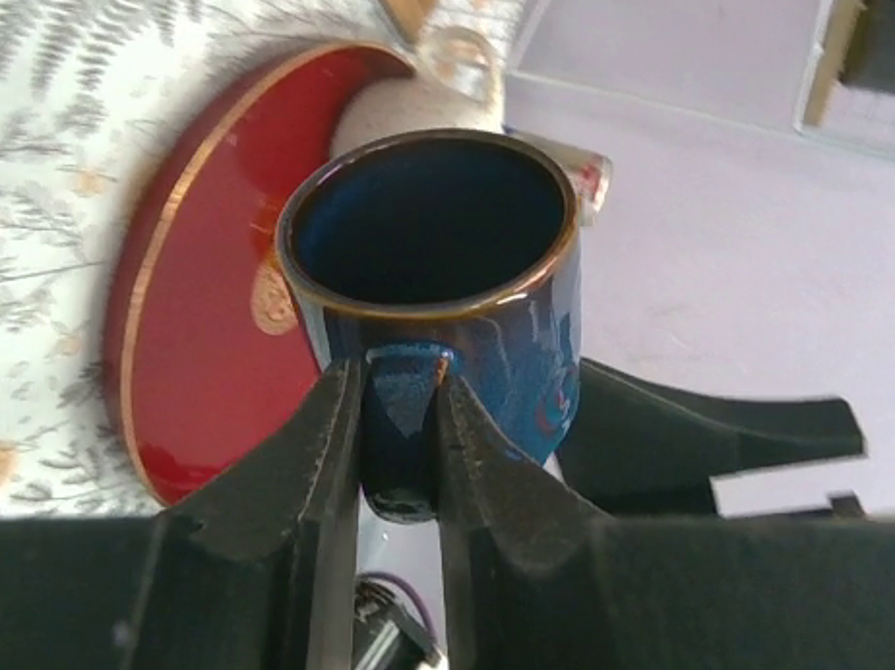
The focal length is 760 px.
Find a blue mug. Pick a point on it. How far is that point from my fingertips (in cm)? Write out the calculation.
Where the fingertips would meet: at (400, 387), depth ≈ 14.9 cm
Blue mug: at (429, 244), depth ≈ 19.2 cm
Forward = object depth − fingertip depth = 19.2 − 14.9 = 4.3 cm
Right of the fingertips ≈ 0.7 cm
Down from the fingertips ≈ -3.1 cm
Straight-line distance = √(forward² + right² + down²) = √(4.3² + 0.7² + (-3.1)²) = 5.3 cm
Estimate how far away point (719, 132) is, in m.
0.625
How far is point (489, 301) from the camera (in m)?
0.139
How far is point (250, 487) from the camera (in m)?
0.087
